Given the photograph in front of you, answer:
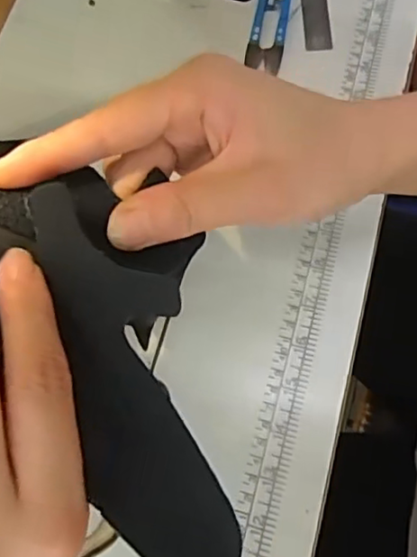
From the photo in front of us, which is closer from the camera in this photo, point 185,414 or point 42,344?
point 42,344

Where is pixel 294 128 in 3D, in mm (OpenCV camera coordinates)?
(32, -55, 218)

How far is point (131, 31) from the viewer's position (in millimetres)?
433

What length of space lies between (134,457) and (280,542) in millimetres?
173

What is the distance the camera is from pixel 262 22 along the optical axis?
1.438 ft

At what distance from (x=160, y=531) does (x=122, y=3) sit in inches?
14.63

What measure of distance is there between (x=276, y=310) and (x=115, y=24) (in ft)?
0.793

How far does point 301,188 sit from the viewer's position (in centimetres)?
22.1

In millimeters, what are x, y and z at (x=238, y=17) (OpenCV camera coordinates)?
(22, -197, 443)

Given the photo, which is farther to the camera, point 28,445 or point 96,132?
point 96,132

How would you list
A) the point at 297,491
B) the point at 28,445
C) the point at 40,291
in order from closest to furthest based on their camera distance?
the point at 28,445 < the point at 40,291 < the point at 297,491

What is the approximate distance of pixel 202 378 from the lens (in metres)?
0.372

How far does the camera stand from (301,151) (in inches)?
8.62

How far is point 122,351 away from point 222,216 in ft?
0.193

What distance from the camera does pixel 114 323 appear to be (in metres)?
0.204

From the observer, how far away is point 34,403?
17.4 centimetres

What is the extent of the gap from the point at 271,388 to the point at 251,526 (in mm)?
74

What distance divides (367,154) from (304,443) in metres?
0.184

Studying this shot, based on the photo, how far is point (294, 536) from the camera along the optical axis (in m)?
0.337

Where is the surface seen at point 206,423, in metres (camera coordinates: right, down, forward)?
(-0.001, 0.084, 0.363)

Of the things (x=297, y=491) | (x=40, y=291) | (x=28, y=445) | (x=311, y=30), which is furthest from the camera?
(x=311, y=30)

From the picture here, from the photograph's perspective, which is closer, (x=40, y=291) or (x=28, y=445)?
(x=28, y=445)

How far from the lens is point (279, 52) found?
1.394 ft
